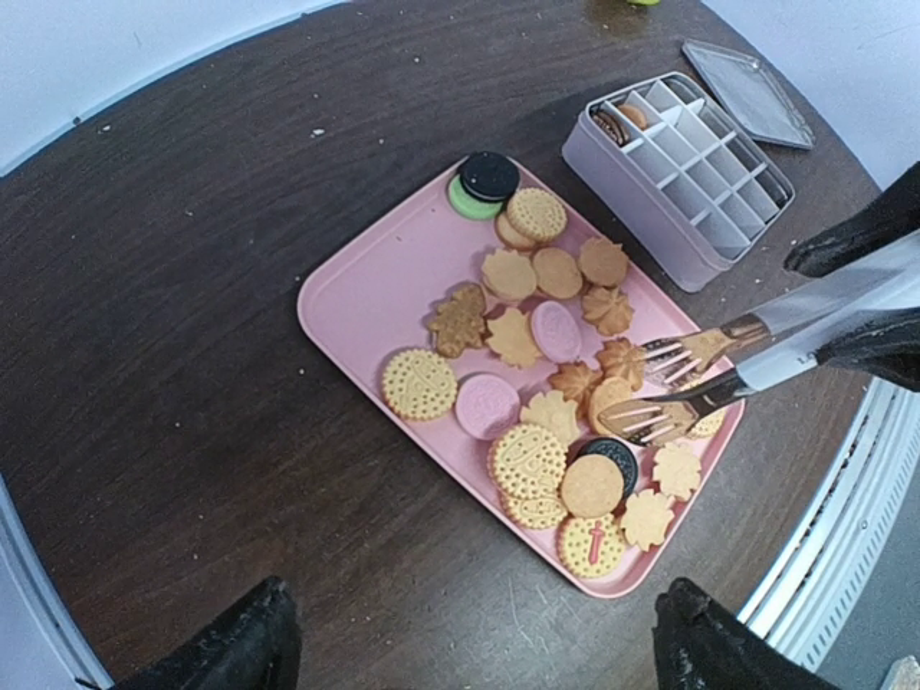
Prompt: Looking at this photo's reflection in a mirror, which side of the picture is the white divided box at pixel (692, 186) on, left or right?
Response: Left

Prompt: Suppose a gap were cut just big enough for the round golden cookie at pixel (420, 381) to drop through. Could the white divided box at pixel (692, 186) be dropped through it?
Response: No

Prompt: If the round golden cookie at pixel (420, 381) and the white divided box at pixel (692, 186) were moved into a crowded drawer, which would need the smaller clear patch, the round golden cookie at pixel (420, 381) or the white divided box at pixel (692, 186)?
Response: The round golden cookie

